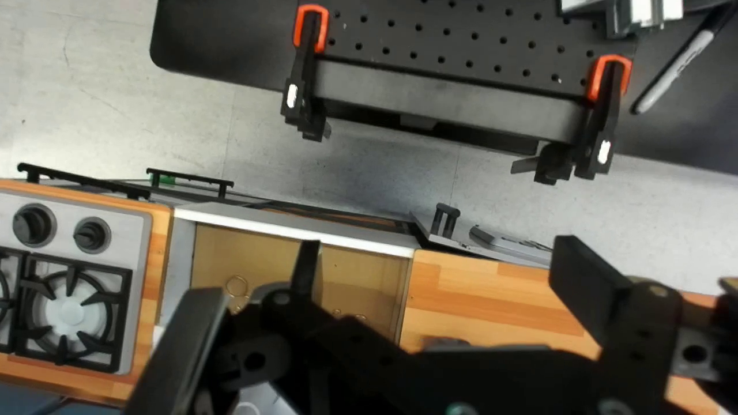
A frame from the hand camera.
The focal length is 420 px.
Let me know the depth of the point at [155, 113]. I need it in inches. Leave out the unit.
46.3
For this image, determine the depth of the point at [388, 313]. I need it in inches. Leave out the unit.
25.9
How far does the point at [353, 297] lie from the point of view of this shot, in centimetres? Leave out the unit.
65.6
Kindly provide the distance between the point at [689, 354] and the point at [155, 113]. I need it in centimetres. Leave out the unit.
129.9
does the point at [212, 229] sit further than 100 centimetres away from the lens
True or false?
false
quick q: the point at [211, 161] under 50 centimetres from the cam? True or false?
false
